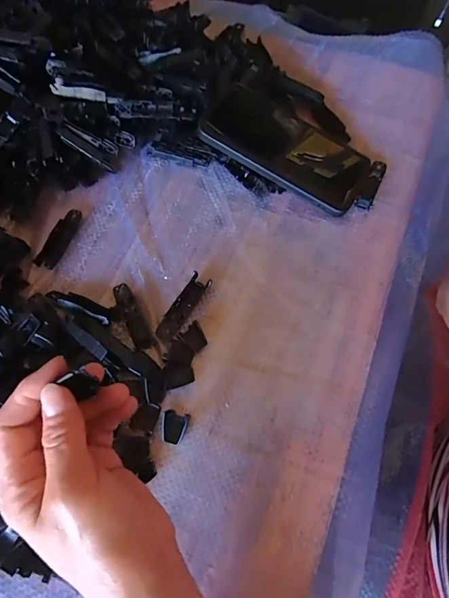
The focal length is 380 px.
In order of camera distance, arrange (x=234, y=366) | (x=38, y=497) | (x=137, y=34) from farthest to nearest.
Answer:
(x=137, y=34) → (x=234, y=366) → (x=38, y=497)

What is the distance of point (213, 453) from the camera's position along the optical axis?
0.279 meters

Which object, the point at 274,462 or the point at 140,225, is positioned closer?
the point at 274,462

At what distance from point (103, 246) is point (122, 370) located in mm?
127

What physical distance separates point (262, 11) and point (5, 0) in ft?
1.048

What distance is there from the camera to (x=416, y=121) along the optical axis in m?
0.419

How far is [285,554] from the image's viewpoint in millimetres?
251

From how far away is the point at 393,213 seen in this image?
0.367 metres

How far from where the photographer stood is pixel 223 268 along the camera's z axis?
0.345 meters

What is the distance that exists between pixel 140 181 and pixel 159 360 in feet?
0.625

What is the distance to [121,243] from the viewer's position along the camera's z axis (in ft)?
1.166

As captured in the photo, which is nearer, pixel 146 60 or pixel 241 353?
pixel 241 353

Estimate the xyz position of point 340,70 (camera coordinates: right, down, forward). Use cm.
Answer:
(13.9, -27.4, 45.2)

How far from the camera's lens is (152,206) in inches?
14.70

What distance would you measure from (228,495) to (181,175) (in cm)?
29.8

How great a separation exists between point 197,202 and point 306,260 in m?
0.123

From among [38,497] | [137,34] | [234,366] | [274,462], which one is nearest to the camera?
[38,497]

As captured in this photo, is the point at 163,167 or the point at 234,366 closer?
the point at 234,366

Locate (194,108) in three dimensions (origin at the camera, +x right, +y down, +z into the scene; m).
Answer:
(-0.030, -0.192, 0.380)

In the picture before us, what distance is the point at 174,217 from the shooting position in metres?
0.368

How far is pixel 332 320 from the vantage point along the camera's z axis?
12.64 inches

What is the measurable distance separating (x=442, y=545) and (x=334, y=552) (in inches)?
4.91

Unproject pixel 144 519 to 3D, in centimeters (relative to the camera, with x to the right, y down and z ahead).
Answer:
(-4.1, 11.2, 19.2)
